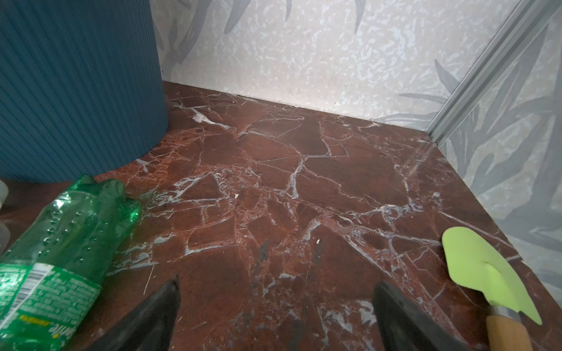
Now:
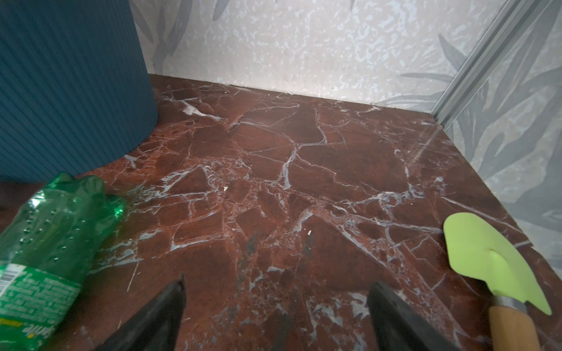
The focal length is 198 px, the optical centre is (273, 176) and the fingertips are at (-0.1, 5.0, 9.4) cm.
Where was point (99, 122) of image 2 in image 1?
[116, 126]
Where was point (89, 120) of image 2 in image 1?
[107, 124]
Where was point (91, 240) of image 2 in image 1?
[111, 242]
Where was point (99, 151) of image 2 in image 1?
[113, 154]
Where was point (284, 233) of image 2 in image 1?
[294, 241]
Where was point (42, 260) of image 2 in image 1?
[68, 260]
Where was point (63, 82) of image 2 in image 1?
[86, 85]
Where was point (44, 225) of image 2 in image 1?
[69, 226]
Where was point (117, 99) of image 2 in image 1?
[134, 104]
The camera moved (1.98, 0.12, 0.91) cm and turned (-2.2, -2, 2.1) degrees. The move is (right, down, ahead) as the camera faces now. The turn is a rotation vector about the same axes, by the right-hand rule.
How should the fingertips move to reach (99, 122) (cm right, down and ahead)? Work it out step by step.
Match in image 1: (116, 126)
Lens distortion: small
Without the rotation = (116, 126) rotated by (2.2, 2, -2.1) degrees = (124, 125)
Shift in x = 124 - 99 = 25 px
Pixels from centre = 124 - 273 = -149 px
Depth = (focal length · move right - pixels from centre · move ahead) / shift = (198 · 1.98 - (-149) · 0.91) / 25 = (392.04 - (-135.59)) / 25 = 527.63 / 25 = 21.1 cm
Right of the camera ≈ -18.5 cm
Down from the camera ≈ -5.4 cm
Offset = (right, down, depth) - fingertips = (-18.5, -5.4, 21.1) - (-0.1, 5.0, 9.4) = (-18.4, -10.4, 11.7) cm
Would closing now pinch that exact spot? no
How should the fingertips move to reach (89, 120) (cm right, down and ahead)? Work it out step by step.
Match in image 1: (107, 124)
Lens distortion: small
Without the rotation = (107, 124) rotated by (2.2, 2, -2.1) degrees = (115, 123)
Shift in x = 115 - 89 = 26 px
Pixels from centre = 115 - 273 = -158 px
Depth = (focal length · move right - pixels from centre · move ahead) / shift = (198 · 1.98 - (-158) · 0.91) / 26 = (392.04 - (-143.78)) / 26 = 535.82 / 26 = 20.6 cm
Right of the camera ≈ -19.2 cm
Down from the camera ≈ -5.5 cm
Offset = (right, down, depth) - fingertips = (-19.2, -5.5, 20.6) - (-0.1, 5.0, 9.4) = (-19.1, -10.5, 11.2) cm
Would closing now pinch that exact spot? no
